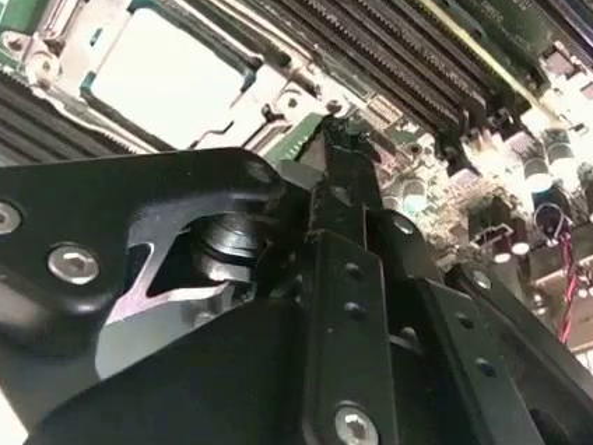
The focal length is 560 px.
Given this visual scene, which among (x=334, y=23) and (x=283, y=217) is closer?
(x=283, y=217)

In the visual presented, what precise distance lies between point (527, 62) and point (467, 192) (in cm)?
5.8

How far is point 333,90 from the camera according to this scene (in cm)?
17.4

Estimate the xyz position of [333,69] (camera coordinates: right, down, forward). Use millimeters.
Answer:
(12, -48, 170)

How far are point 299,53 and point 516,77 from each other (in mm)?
63

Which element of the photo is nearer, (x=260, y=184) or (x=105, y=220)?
(x=105, y=220)

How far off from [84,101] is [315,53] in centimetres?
8.4

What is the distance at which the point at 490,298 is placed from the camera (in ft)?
0.36

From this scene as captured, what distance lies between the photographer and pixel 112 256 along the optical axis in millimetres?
75

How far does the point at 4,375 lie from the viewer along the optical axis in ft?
0.21

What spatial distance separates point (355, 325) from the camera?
3.12 inches

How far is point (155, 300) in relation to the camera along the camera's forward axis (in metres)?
0.10

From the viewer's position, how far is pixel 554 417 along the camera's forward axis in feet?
0.31

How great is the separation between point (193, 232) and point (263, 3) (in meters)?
0.08

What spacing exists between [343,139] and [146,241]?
2.80 inches

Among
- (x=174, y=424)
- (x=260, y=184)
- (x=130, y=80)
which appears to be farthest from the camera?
(x=130, y=80)

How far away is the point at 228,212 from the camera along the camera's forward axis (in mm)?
103

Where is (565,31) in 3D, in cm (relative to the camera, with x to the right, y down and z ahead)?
(6.9, -4.9, 13.8)

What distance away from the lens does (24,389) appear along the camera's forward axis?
0.07 meters

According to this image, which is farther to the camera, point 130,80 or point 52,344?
point 130,80

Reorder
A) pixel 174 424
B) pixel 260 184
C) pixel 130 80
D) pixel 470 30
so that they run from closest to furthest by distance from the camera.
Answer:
pixel 174 424
pixel 260 184
pixel 470 30
pixel 130 80

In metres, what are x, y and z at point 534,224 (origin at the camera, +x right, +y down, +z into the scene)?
(0.087, 0.001, 0.202)

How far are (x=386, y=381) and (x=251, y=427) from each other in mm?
18
